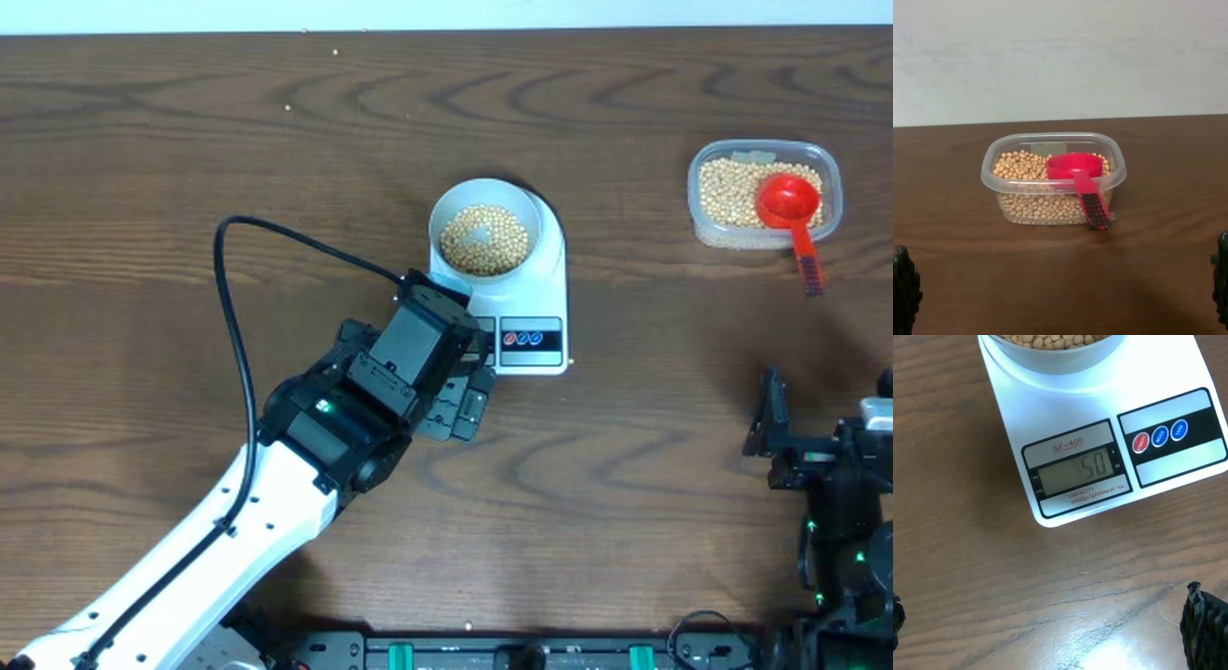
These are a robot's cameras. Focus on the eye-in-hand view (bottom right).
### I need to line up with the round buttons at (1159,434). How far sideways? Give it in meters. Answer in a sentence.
The side offset from the fingertips to the round buttons at (1159,434) works out to 0.083 meters to the right.

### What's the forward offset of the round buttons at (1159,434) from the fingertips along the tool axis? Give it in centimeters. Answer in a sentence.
The approach depth from the fingertips to the round buttons at (1159,434) is about 14.5 centimeters.

